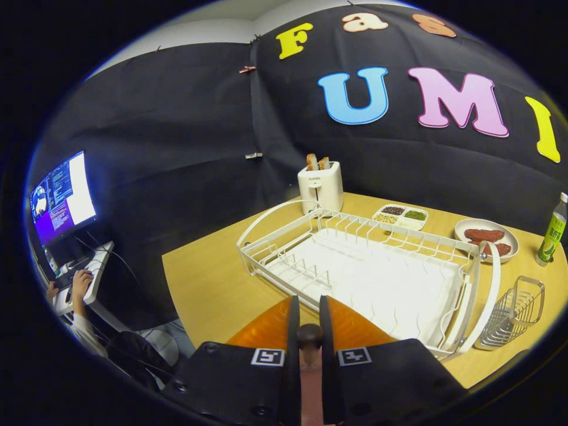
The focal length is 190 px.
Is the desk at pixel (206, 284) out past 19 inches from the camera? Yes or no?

No

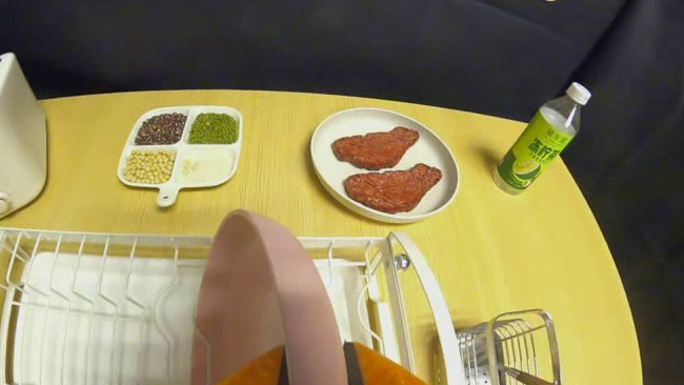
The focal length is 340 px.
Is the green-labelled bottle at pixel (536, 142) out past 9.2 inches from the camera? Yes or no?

Yes

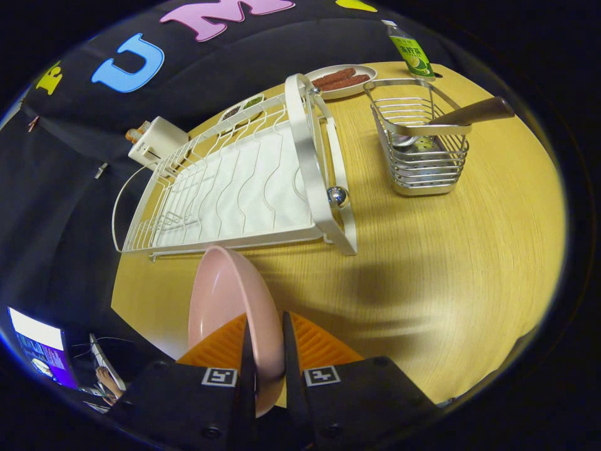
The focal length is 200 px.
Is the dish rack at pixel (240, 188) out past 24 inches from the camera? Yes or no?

No

